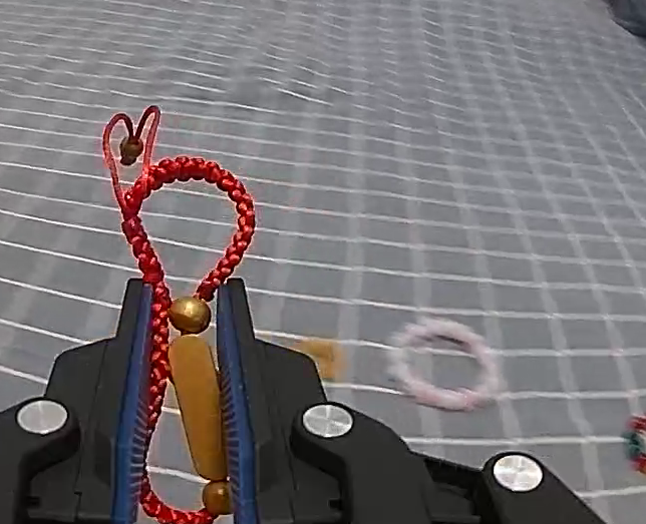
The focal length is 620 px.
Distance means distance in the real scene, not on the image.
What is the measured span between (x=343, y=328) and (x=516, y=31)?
731 mm

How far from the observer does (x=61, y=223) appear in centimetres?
42.1

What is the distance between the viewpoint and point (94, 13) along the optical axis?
2.616 feet

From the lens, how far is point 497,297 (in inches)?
17.11

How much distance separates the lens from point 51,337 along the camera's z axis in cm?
33.5

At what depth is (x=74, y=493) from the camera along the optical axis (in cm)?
6.7

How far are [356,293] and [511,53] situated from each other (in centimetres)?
62.0

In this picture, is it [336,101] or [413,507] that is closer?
[413,507]

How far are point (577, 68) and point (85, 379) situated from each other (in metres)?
0.94

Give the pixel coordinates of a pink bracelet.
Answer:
(443,363)

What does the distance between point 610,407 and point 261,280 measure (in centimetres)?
24.9

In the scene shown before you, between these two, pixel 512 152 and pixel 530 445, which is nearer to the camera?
pixel 530 445

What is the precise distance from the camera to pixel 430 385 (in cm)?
36.1

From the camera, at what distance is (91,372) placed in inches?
3.38

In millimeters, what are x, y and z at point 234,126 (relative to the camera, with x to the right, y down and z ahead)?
(-87, -134, 598)

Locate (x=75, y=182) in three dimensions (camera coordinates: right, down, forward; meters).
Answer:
(-0.199, -0.061, 0.468)

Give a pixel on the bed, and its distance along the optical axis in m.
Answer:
[375,96], 0.708 m

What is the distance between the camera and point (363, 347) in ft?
1.24

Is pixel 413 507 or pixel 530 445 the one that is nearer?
pixel 413 507

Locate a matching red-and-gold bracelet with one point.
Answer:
(199,409)
